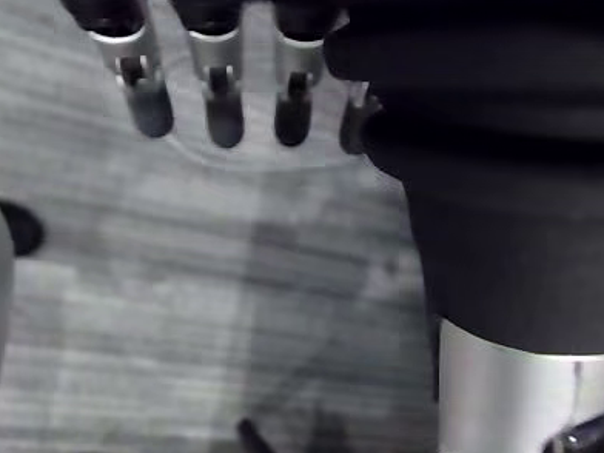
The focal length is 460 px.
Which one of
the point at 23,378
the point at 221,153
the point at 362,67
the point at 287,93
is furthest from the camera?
the point at 221,153

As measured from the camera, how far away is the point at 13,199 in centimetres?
51.4

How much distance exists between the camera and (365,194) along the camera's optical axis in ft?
2.382

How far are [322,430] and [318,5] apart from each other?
703 millimetres

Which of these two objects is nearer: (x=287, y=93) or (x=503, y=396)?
(x=503, y=396)

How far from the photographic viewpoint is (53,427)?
535mm

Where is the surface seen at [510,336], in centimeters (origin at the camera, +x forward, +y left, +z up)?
(6.9, -2.9, -1.6)

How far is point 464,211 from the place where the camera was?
63 mm

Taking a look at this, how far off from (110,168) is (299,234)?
275 millimetres

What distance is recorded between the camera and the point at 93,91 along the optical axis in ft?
1.805

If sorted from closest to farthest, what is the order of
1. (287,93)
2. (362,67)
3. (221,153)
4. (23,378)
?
(362,67), (287,93), (23,378), (221,153)

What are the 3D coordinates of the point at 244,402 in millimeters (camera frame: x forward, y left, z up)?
(648, 82, -248)

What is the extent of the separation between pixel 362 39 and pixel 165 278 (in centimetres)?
57.1

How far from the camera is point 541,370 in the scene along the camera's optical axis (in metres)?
0.069

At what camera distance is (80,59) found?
0.543 meters

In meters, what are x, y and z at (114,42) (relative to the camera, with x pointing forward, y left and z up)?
(0.129, 0.053, 0.052)

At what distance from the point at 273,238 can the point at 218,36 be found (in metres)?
0.529

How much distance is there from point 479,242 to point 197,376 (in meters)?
0.610

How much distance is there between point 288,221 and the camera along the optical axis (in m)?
0.670

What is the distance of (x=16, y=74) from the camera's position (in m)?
0.513

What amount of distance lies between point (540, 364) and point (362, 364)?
27.36 inches

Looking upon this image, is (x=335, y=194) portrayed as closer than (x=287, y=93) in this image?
No

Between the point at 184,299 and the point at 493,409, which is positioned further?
the point at 184,299
